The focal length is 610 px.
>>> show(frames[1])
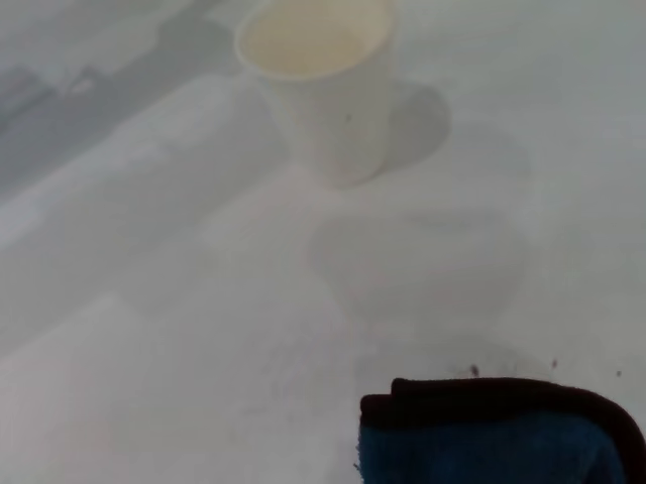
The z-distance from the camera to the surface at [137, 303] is 28.7 centimeters.
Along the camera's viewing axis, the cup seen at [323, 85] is 25.0 centimeters out.
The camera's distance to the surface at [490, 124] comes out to 31.7 centimeters.
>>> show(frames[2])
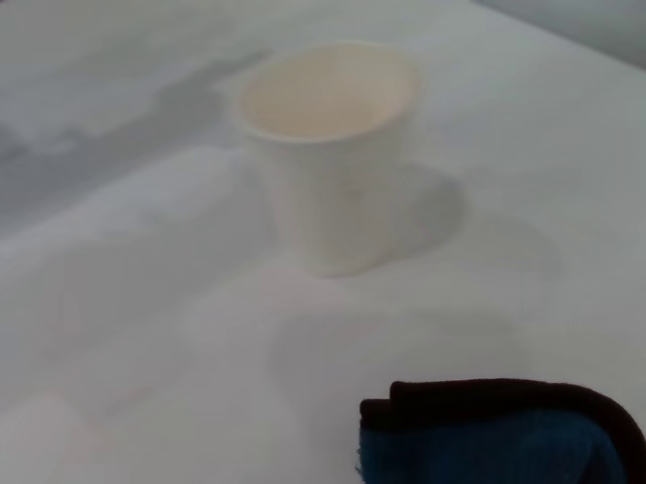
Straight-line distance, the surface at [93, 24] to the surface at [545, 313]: 37.4 centimeters.
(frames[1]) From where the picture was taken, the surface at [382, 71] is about 26.5 centimeters away.
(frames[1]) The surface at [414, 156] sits 31.3 centimeters from the camera.
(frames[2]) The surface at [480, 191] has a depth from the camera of 28.1 centimeters.
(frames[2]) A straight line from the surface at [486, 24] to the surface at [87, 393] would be 31.5 centimeters long.
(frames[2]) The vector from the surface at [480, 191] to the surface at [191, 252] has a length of 13.4 centimeters.
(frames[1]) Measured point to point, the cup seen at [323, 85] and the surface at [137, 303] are 13.3 centimeters apart.
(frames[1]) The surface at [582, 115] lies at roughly 31.1 centimeters from the camera.
